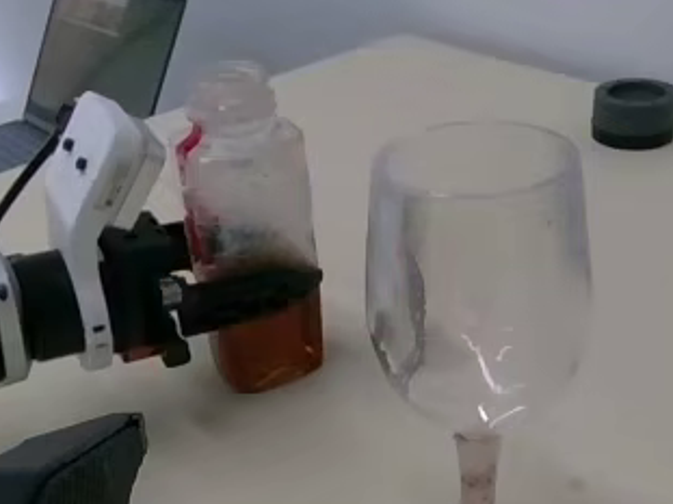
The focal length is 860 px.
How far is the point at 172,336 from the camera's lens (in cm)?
37.9

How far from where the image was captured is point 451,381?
0.792ft

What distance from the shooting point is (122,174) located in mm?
334

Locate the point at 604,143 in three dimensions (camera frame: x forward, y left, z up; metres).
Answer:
(0.650, -0.202, 0.080)

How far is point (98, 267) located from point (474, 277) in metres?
0.186

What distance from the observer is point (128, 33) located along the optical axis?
37.25 inches

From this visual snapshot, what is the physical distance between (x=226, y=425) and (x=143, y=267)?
90 millimetres

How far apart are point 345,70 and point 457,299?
65.3cm

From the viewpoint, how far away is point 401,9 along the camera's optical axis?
888 mm

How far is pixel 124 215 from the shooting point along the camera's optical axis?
0.355 metres

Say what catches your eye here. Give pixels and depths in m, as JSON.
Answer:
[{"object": "amber drink", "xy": [267, 338], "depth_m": 0.408}]

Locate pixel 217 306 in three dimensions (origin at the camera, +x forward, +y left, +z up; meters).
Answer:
(0.381, 0.053, -0.025)

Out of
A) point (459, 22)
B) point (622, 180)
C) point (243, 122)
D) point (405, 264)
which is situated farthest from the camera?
point (459, 22)

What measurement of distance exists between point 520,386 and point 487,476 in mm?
58

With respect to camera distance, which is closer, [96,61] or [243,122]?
[243,122]

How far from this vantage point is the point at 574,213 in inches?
8.92

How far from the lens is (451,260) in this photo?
22.3cm

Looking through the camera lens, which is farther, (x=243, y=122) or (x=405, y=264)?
(x=243, y=122)
